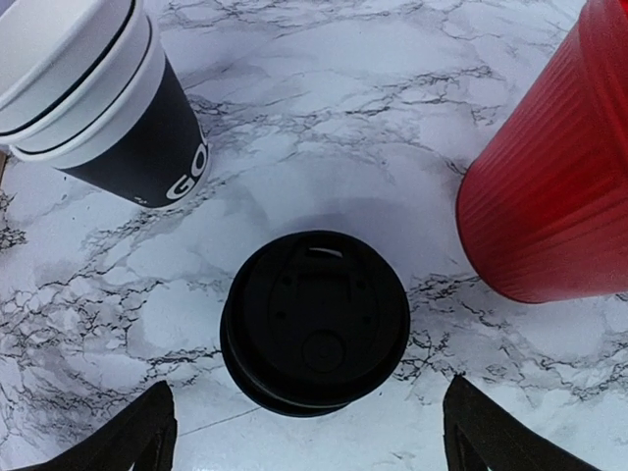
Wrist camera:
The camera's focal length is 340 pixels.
**Always grabbing the leftmost remaining item in view, which of the top cup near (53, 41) or the black lid gets picked second?**
The black lid.

**If the arm picks up the top cup and sets it down on the black lid, is its sideways motion in the image rightward?**
Yes.

**Working up from the photo's lower edge, would the top cup be met later than the black lid?**
Yes.

**If a robot cleared objects in order of distance from the camera, farthest first, would the black lid be cleared before the top cup?**
Yes.

**A rope from the camera is just long enough to reach the top cup. Would it reach the black lid too?**
No.

